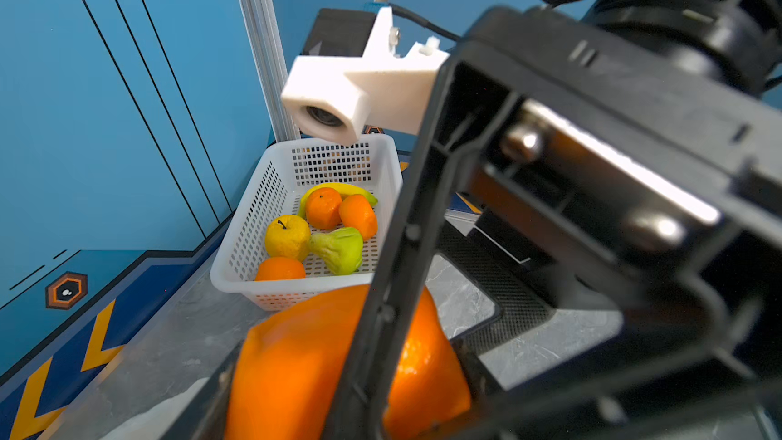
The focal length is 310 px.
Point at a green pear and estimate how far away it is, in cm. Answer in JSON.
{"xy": [339, 247], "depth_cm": 45.5}
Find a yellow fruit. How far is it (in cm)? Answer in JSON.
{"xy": [286, 237], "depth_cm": 47.6}
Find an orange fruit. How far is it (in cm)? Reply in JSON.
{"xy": [305, 369], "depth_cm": 6.8}
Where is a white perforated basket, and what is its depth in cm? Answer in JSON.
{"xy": [247, 210], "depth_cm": 49.4}
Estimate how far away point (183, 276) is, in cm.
54.6
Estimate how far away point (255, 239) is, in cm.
49.5
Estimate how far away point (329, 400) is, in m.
0.064
